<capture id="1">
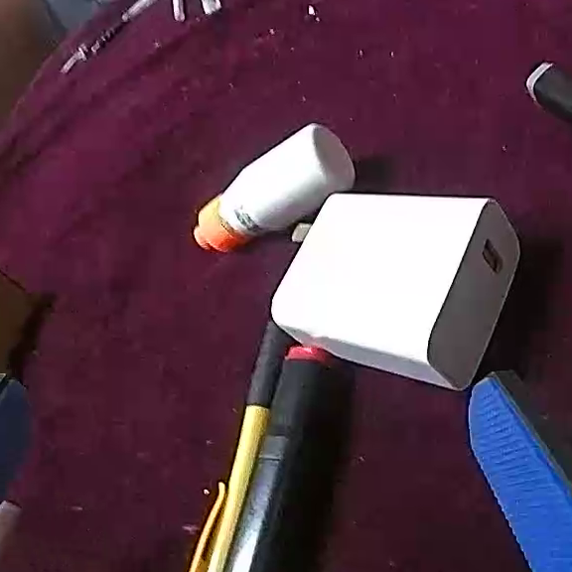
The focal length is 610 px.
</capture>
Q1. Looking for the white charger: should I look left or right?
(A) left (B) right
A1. B

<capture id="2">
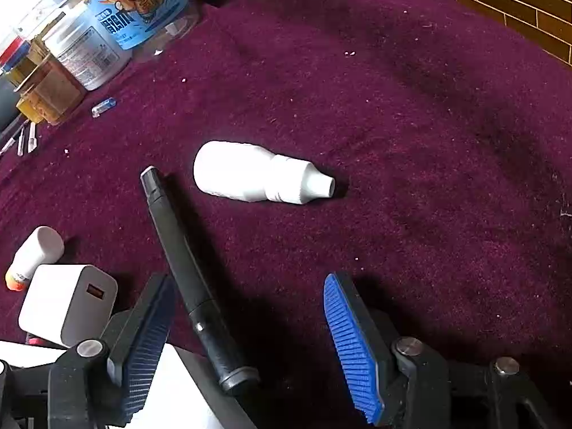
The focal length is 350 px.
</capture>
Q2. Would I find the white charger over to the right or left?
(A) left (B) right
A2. A

